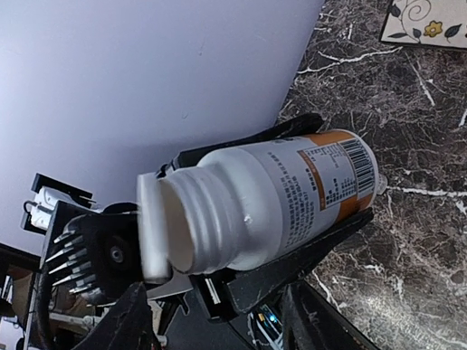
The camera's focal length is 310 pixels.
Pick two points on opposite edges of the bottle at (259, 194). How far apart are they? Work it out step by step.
Real span: about 4.5 cm
Opposite edges: (251, 144), (270, 260)
Apparent span = sqrt((270 - 251)^2 + (260 - 144)^2) = 118 px
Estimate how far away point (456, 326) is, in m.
0.225
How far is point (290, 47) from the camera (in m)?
0.733
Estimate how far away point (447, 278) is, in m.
0.261
